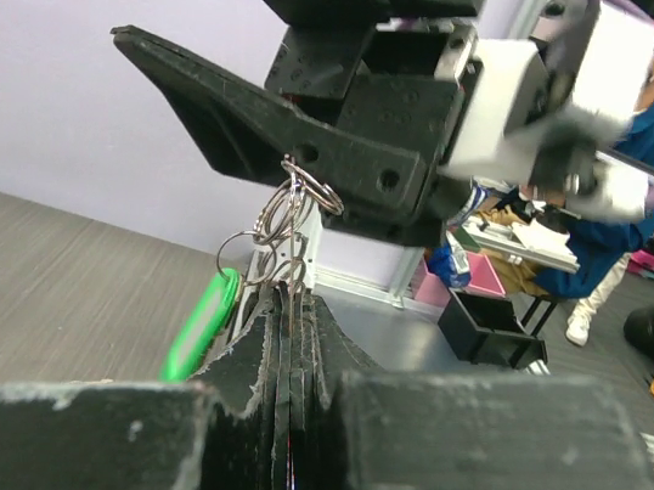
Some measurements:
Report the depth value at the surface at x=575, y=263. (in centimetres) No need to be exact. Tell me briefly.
The distance between the lens and the surface at x=575, y=263 is 141 centimetres.
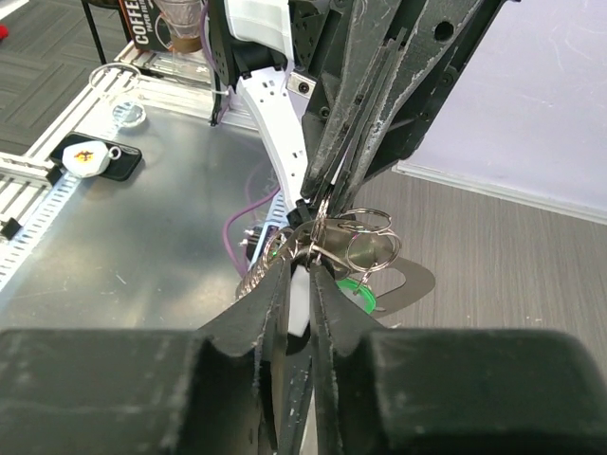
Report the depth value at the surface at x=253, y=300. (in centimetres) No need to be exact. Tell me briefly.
The distance between the lens and the surface at x=253, y=300 is 10 centimetres.
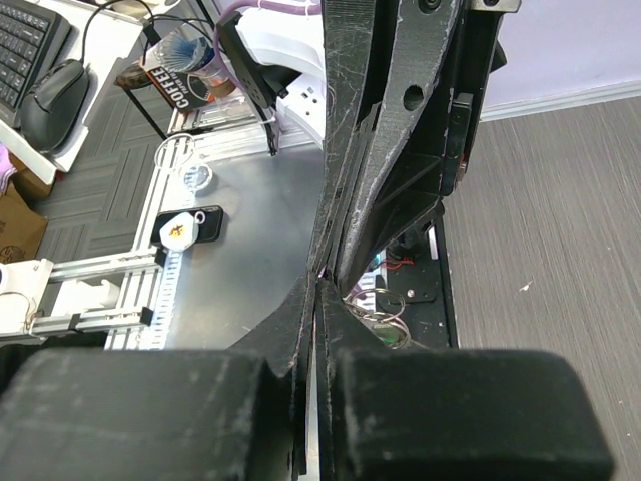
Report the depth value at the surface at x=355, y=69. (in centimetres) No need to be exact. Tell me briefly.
The distance between the lens and the surface at x=355, y=69 is 15 centimetres.
